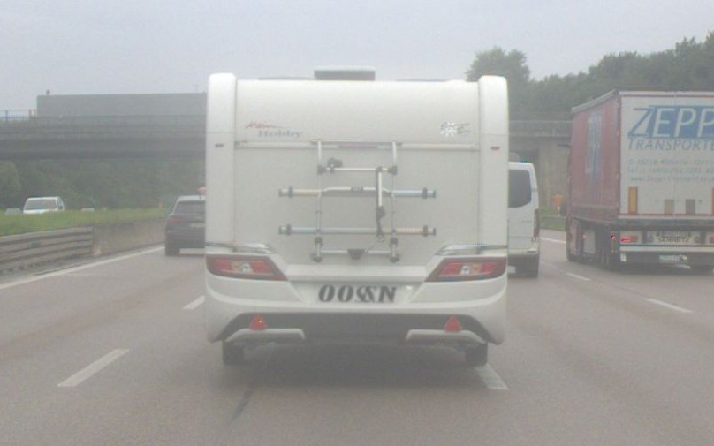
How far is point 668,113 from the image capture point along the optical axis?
212 ft

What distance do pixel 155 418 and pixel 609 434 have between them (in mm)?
3211

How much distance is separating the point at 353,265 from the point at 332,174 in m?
0.72

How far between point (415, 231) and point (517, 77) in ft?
4.91

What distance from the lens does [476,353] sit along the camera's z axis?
23.4 metres

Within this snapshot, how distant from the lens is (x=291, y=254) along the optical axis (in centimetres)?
2306

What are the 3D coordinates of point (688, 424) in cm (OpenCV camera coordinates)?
(224, 135, 2040)

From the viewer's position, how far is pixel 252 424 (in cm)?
2020

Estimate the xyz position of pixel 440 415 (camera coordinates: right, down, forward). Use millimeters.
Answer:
(582, 1337, 21134)

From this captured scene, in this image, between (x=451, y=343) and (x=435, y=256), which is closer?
(x=435, y=256)

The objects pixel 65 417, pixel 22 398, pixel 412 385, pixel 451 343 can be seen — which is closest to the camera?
pixel 65 417

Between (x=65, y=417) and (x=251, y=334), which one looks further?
(x=251, y=334)

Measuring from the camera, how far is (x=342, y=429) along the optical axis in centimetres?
1983

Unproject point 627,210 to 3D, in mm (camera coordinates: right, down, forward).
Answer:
(6183, -274, 69101)

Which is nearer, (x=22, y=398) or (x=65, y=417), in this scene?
(x=65, y=417)

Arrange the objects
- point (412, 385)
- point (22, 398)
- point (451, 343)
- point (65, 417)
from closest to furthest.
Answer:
point (65, 417), point (22, 398), point (412, 385), point (451, 343)

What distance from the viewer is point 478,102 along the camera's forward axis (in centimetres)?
2320

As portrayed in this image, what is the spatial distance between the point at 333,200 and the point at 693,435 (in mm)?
4588

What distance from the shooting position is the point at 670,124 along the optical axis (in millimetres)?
64518

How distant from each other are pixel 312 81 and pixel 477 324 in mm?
2280

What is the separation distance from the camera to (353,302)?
903 inches

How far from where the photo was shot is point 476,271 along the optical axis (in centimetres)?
2303

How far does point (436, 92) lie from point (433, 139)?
36cm
